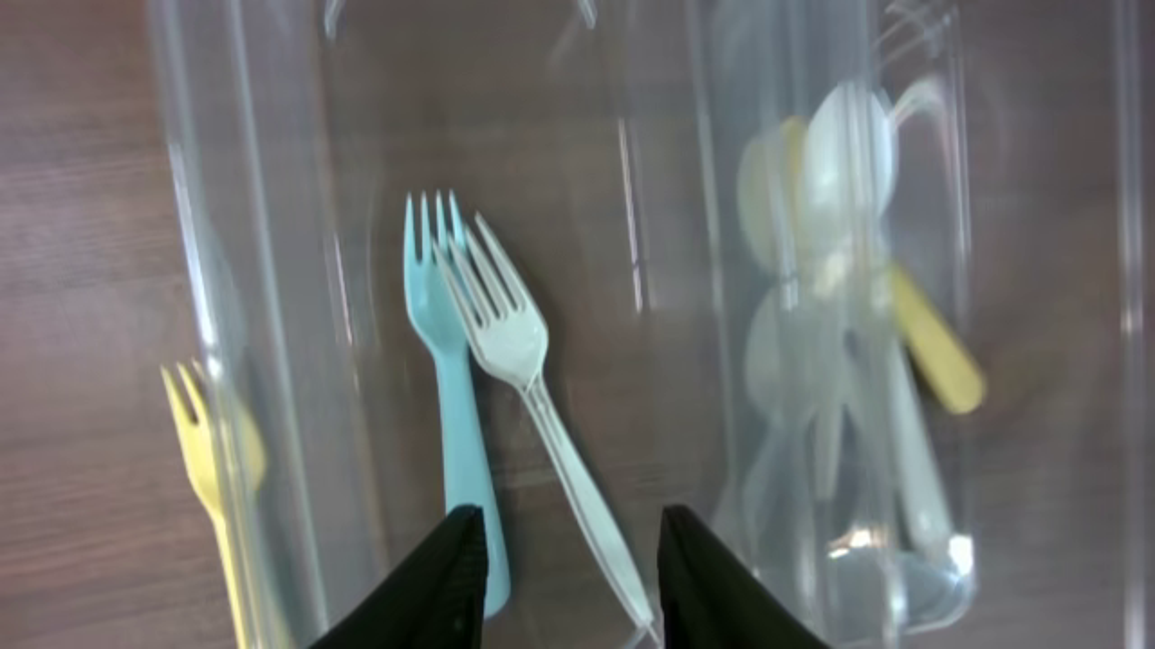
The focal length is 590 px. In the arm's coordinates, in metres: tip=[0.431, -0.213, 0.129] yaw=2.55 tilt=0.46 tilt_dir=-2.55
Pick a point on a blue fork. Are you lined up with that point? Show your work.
Blue fork: at (435, 318)
Spot straight below the gripper: (511, 399)
Error right in the picture ~ -0.029 m
Error up in the picture ~ 0.032 m
Picture right, in the arm's axes = (cos(yaw), sin(yaw)) = (cos(2.55), sin(2.55)) = (-0.830, 0.558)
Picture up, in the arm's axes = (-sin(yaw), cos(yaw)) = (-0.558, -0.830)
Move = error right * picture right + error up * picture up = -0.029 * (-0.830, 0.558) + 0.032 * (-0.558, -0.830) = (0.006, -0.043) m
Target = tip + move = (0.431, -0.213) + (0.006, -0.043) = (0.437, -0.256) m
Distance to move = sqrt(0.006**2 + (-0.043)**2) = 0.043 m
Lined up (within 0.02 m)? 0.043 >= 0.02, so no
